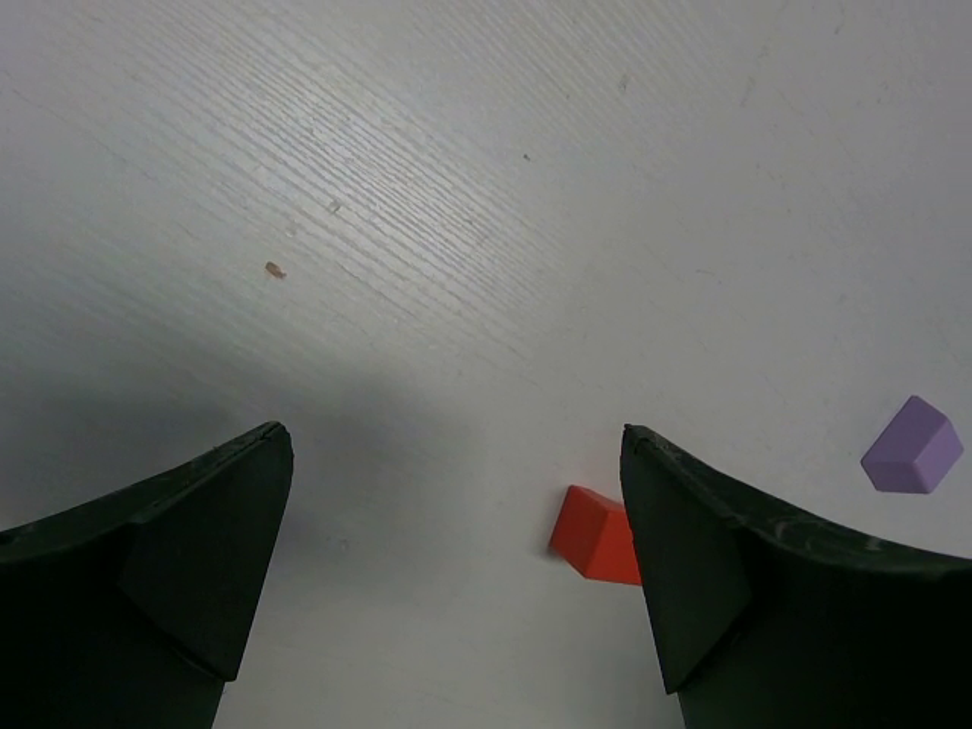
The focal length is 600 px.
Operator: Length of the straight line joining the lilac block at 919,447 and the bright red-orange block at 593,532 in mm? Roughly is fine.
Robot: About 211 millimeters.
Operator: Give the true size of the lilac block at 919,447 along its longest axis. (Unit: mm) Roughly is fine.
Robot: About 52 millimeters.
